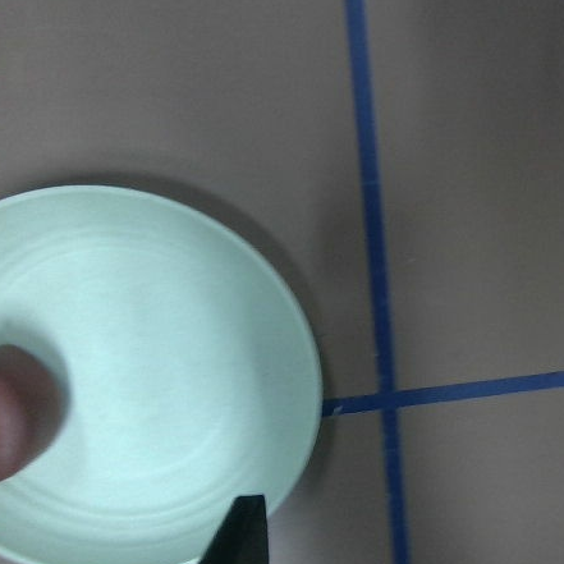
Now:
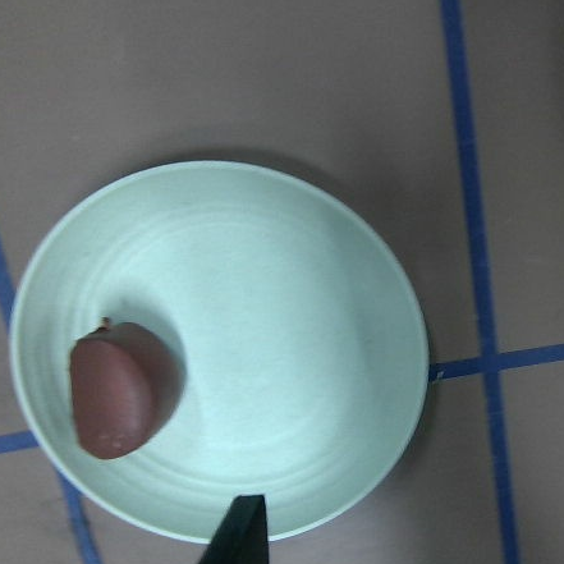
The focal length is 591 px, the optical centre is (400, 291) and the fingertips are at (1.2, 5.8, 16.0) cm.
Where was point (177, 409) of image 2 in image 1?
[59, 436]
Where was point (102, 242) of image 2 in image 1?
out of view
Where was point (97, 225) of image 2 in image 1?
out of view
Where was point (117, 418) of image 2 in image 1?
out of view
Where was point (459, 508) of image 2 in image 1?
[353, 544]
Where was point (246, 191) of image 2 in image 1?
[142, 218]
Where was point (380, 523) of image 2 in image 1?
[270, 559]
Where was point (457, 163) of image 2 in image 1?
[360, 203]
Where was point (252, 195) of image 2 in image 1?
[149, 222]
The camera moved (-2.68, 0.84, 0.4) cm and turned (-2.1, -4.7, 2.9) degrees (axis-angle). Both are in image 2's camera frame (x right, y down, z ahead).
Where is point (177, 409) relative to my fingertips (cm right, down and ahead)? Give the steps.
Match in image 1: (59, 436)
Lens distortion: small
With the camera's turn undone = (59, 436) rotated by (2.1, 4.7, -2.9) degrees = (130, 423)
Parallax in x = 130 - 177 = -47 px
Pixels from centre = 130 - 400 = -270 px
Depth = (focal length * move right - pixels from centre * move ahead) / parallax = (591 * (-2.68) - (-270) * 0.4) / (-47) = (-1583.88 - (-108)) / (-47) = -1475.88 / (-47) = 31.4 cm
Right of the camera = (x - centre x) * depth / focal length = (177 - 400) * 31.4 / 591 = -11.8 cm
Down from the camera = (y - centre y) * depth / focal length = (409 - 291) * 31.4 / 591 = 6.3 cm
Offset = (right, down, depth) - fingertips = (-11.8, 6.3, 31.4) - (1.2, 5.8, 16.0) = (-13.0, 0.5, 15.4) cm
Is that point where the fingertips would close? no
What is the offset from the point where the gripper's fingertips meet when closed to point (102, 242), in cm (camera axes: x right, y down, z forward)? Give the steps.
Match in image 1: out of view, so can't triangulate
Estimated depth ≈ 28.6 cm
Right of the camera = (x - centre x) * depth / focal length = (102 - 400) * 28.6 / 591 = -14.4 cm
Down from the camera = (y - centre y) * depth / focal length = (242 - 291) * 28.6 / 591 = -2.4 cm
Offset = (right, down, depth) - fingertips = (-14.4, -2.4, 28.6) - (1.2, 5.8, 16.0) = (-15.6, -8.2, 12.6) cm
Is that point where the fingertips would close? no
